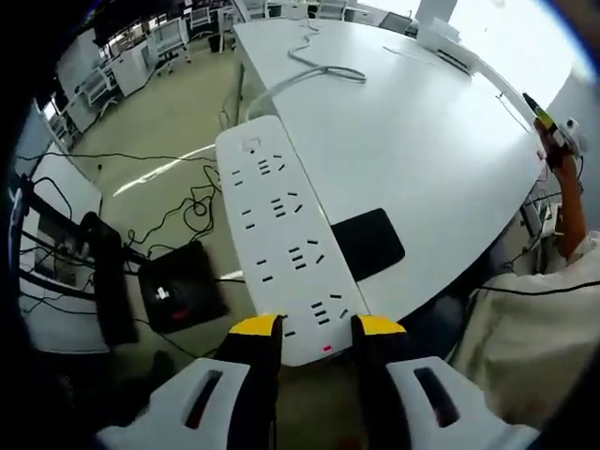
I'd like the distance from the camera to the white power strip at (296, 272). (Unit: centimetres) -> 13.3 centimetres, roughly.
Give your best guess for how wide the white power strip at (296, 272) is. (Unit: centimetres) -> About 7.1 centimetres, judging by the image.
